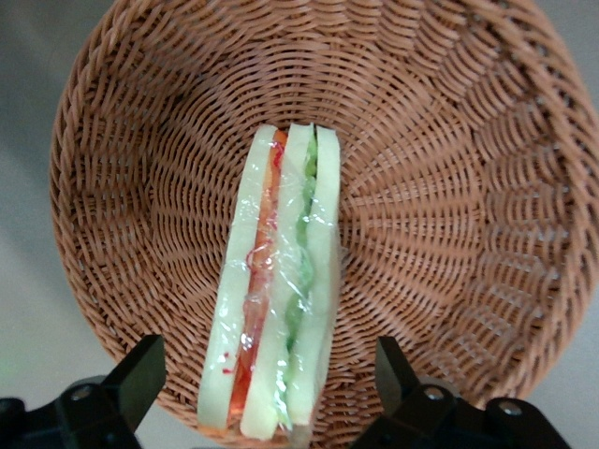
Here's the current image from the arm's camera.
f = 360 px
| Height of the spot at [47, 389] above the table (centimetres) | 0.0 |
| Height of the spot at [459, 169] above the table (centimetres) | 1.7 |
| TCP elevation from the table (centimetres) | 9.4 |
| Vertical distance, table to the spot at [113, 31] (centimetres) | 5.7 |
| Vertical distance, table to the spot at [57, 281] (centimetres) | 0.0 |
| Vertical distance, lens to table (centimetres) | 23.5 |
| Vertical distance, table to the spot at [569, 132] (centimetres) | 5.5 |
